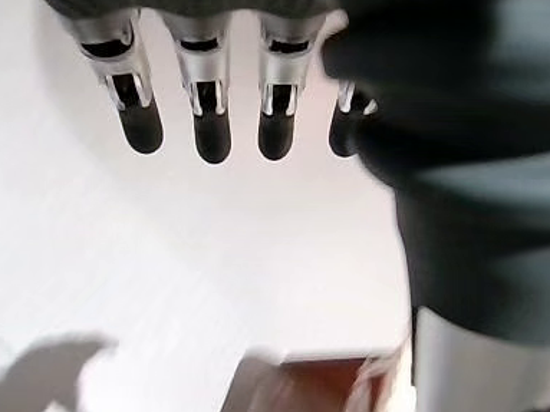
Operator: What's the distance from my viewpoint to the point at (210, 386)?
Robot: Approx. 0.591 meters
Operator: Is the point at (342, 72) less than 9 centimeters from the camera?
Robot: Yes
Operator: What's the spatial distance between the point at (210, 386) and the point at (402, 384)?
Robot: Approx. 0.335 meters
